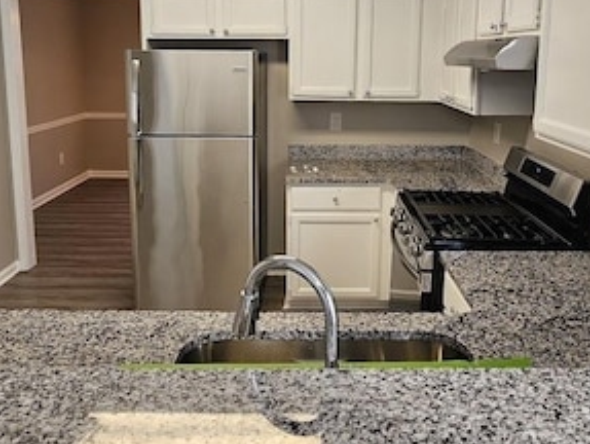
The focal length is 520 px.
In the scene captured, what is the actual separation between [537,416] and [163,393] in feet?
1.81

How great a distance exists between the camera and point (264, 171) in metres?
3.85

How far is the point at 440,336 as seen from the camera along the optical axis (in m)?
1.46

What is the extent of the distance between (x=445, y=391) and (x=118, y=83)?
6726mm

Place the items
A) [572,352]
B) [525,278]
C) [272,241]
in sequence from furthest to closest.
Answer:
[272,241] > [525,278] > [572,352]

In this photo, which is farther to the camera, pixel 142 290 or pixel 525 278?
pixel 142 290

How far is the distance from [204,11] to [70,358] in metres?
2.62

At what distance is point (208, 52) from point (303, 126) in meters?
0.95

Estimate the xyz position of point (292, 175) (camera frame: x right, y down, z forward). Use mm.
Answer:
(-6, -323, 3345)

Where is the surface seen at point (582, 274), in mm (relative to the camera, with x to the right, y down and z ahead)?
(1017, 168, 1856)

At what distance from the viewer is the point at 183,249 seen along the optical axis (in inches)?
134

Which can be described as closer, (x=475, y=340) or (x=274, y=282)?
(x=475, y=340)

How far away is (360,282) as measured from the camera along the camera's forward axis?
3327mm

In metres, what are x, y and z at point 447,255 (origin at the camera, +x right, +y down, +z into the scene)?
(0.59, 0.11, 2.03)

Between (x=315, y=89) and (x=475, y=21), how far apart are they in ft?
3.96

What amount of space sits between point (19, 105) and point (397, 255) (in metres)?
3.01

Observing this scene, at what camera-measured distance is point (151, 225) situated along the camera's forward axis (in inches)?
133

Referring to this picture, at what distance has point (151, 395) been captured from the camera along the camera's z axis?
2.78 feet

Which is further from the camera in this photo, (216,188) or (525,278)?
(216,188)

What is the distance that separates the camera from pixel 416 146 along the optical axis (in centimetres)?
372

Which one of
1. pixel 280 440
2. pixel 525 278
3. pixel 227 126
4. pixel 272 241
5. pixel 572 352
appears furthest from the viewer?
pixel 272 241

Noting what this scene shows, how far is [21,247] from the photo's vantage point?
4.21 m

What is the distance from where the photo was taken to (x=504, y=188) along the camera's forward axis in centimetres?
290
